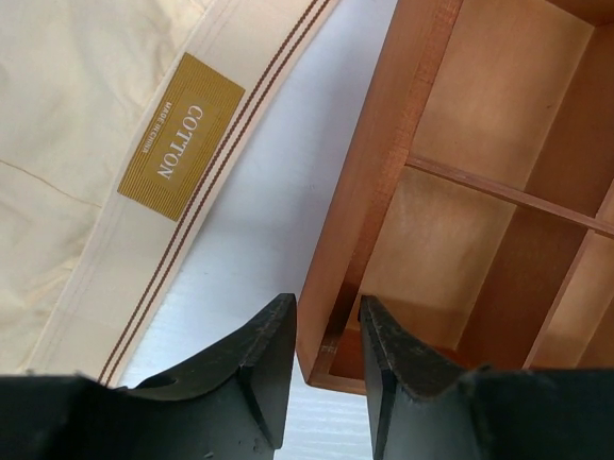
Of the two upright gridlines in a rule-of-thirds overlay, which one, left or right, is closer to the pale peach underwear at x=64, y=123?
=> left
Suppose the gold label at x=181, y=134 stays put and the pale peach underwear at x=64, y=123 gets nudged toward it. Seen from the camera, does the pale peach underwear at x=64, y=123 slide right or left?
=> right
